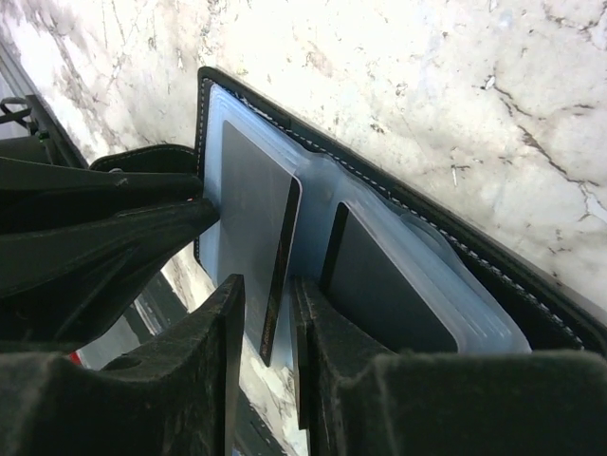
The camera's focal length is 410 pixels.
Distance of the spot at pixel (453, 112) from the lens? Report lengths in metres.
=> 0.095 m
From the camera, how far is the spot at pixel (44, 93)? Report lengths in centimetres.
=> 41.4 cm
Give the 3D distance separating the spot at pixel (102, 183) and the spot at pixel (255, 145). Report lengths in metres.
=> 0.061 m
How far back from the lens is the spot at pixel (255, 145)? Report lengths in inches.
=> 5.6 in
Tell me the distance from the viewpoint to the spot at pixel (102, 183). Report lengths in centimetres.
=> 15.1 cm
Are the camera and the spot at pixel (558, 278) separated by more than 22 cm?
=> No
